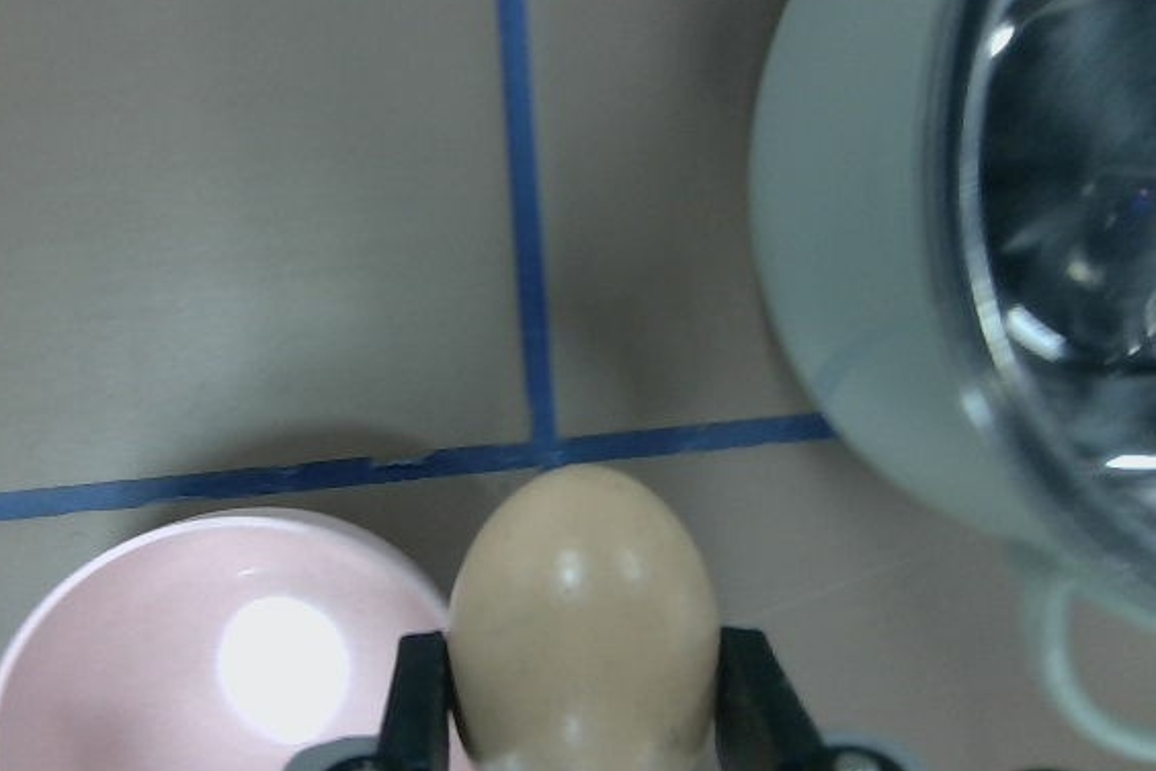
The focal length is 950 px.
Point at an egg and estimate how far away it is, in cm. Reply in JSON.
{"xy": [585, 616], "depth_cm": 14.8}
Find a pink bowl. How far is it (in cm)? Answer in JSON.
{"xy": [220, 644], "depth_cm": 34.0}
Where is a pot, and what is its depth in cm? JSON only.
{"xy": [954, 152], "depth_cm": 19.6}
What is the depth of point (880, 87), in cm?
21.2
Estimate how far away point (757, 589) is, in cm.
36.0
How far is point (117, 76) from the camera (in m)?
0.327
